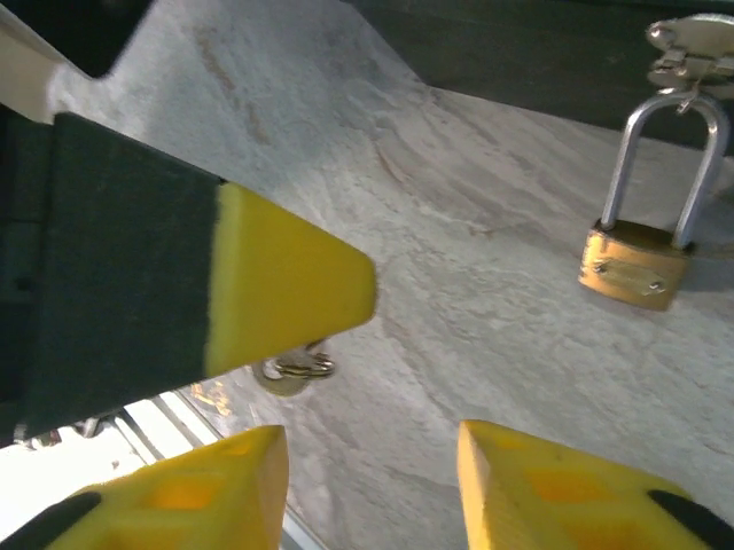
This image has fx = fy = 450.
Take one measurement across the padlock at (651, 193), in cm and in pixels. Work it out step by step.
True span: about 2.5 cm
Edges: (613, 180), (698, 210)
Apparent span = sqrt((698 - 613)^2 + (210 - 180)^2) = 90 px
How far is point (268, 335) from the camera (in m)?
0.083
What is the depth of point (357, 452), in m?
0.216
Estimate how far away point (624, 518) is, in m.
0.058
